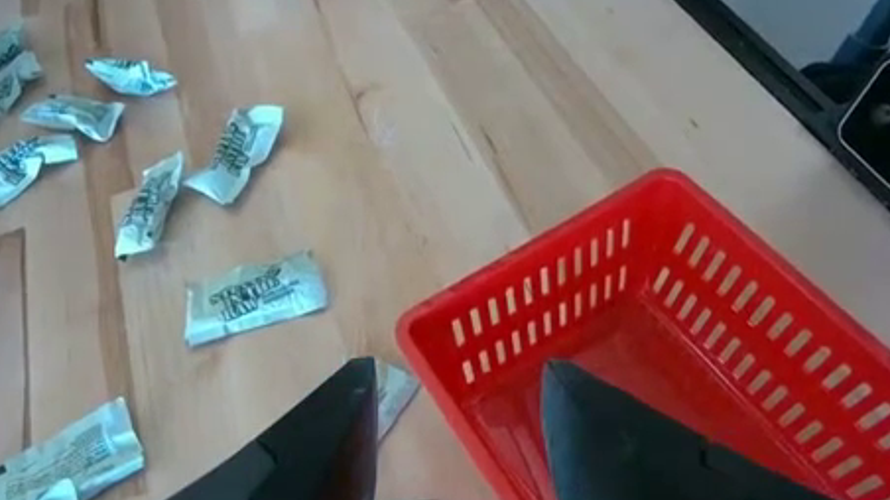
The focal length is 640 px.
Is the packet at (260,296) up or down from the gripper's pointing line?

down

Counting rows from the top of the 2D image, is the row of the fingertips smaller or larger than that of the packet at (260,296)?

larger

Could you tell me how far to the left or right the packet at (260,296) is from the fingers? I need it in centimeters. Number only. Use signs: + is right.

-7.1

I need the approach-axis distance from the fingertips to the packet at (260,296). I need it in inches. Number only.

6.1

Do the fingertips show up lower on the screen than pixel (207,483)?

no

